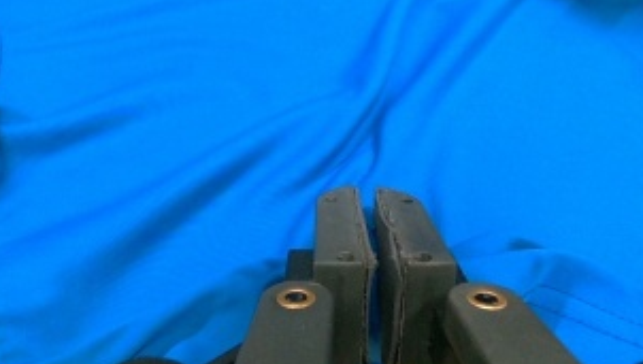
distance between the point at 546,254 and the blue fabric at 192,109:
14.2 centimetres
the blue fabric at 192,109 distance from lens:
18.7 centimetres
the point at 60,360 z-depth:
12.5 centimetres
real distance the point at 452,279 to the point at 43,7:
22.8 centimetres
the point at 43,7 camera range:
21.9 centimetres
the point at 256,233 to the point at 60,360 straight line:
6.7 centimetres
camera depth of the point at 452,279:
8.0 centimetres
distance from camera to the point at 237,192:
16.3 centimetres
